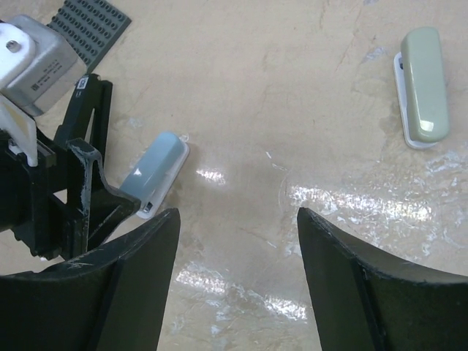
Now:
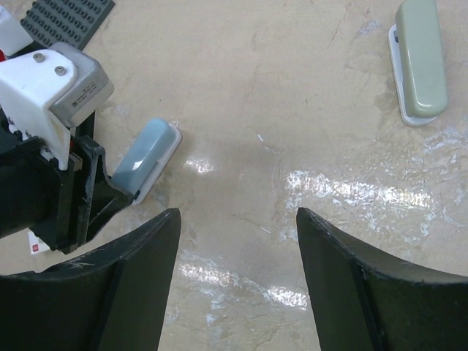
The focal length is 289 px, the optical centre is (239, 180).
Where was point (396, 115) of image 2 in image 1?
[400, 138]
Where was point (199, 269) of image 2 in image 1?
[206, 280]
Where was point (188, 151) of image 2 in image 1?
[197, 165]
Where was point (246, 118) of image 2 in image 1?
[255, 136]
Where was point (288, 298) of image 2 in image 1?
[292, 312]
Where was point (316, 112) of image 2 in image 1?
[323, 133]
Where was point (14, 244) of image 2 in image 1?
[23, 249]
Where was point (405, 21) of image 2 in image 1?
[410, 51]
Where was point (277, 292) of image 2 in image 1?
[281, 306]
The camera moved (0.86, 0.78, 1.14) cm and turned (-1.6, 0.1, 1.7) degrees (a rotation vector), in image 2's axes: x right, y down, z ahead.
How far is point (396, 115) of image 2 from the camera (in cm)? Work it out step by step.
In image 1: (400, 138)
Lens distortion: small
Corrected for the turn = (400, 138) rotated by (1.6, -0.1, -1.7) degrees = (399, 125)
Parallax in y = 125 − 115 = 10 px
Pixels from centre = 125 − 180 = -55 px
Depth = (focal length × move down − pixels from centre × move ahead) / parallax = (289 × 0.78 − (-55) × 1.14) / 10 = (225.42 − (-62.7)) / 10 = 288.12 / 10 = 28.8 cm
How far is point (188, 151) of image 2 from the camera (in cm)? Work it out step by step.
In image 1: (197, 165)
Lens distortion: small
Corrected for the turn = (197, 165) rotated by (1.6, -0.1, -1.7) degrees = (196, 158)
Parallax in x = 196 − 188 = 8 px, too small to triangulate
Depth ≈ 33.8 cm
